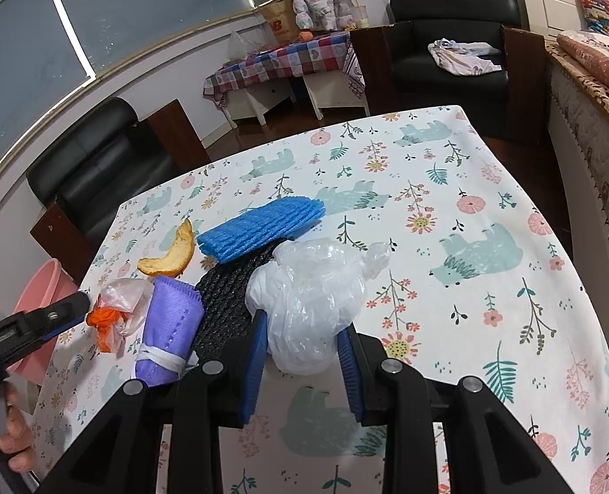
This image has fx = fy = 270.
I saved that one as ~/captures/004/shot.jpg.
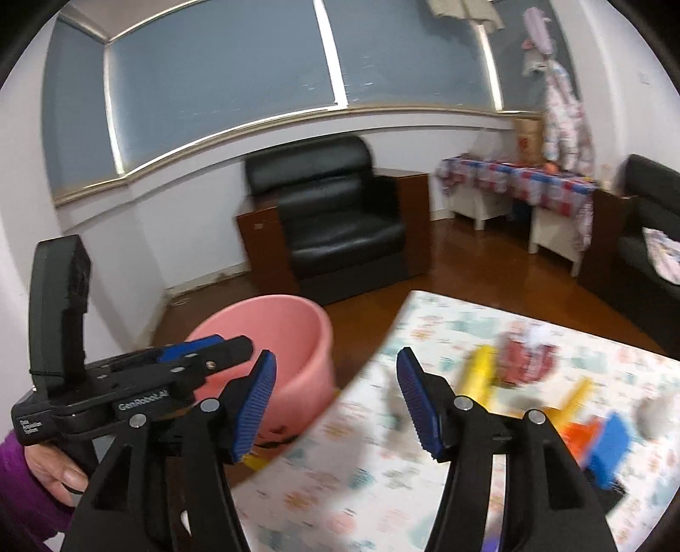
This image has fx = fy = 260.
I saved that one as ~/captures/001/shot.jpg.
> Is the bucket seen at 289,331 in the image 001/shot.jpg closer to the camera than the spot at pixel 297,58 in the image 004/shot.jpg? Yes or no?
yes
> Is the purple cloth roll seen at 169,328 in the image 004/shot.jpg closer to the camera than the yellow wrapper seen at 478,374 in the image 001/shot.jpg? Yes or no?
yes
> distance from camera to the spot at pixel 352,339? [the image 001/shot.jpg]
105.6 cm
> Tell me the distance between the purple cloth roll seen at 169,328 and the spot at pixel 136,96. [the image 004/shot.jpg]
199.4 cm
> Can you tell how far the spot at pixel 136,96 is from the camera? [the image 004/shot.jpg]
139.6 cm
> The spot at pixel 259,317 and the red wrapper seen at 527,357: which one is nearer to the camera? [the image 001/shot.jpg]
the red wrapper seen at 527,357
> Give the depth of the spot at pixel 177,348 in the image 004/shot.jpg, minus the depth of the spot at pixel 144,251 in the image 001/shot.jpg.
-130.5 cm
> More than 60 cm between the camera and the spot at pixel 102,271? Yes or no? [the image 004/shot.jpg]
no
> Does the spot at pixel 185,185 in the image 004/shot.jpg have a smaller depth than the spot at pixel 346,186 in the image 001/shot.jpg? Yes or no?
yes
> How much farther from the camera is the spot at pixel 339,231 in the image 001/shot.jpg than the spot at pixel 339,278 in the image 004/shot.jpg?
105.3 cm
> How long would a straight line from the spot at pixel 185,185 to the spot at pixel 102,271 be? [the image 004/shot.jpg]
16.5 cm
